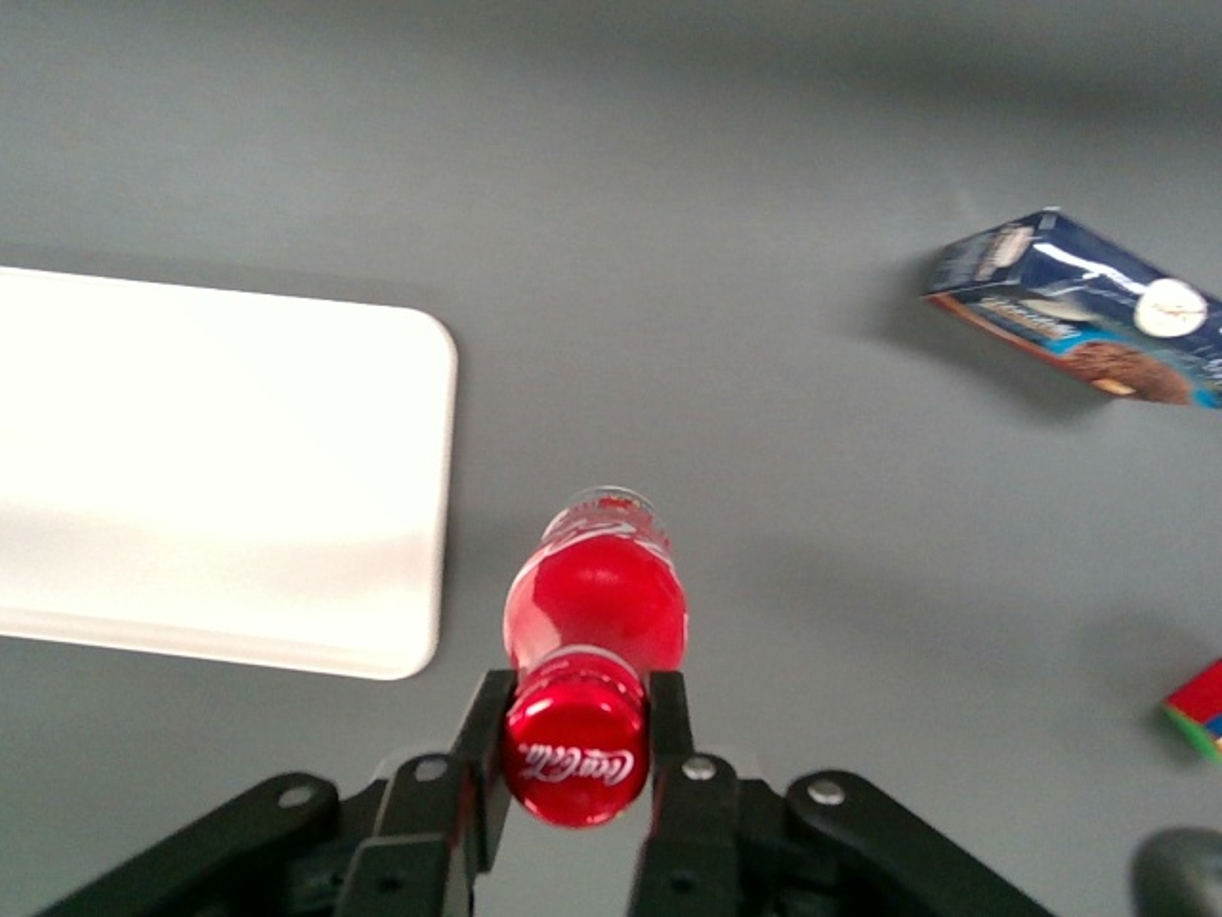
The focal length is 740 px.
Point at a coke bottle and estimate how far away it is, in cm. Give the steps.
Position in the image: (596, 606)
Endpoints: (508, 656), (680, 658)
Size in the image = sqrt((680 - 508)^2 + (658 - 656)^2) = 172 px
True size ≈ 4.6 cm
Depth = focal length * true size / size in the image = 740 * 4.6 / 172 = 19.8 cm
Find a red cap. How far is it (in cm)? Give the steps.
Position in the image: (575, 753)
Endpoints: (575, 648), (575, 826)
Size in the image = 826 - 648 = 178 px
True size ≈ 3.1 cm
Depth = focal length * true size / size in the image = 740 * 3.1 / 178 = 12.9 cm
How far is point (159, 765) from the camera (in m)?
0.557
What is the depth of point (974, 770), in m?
0.544
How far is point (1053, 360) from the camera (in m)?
0.491
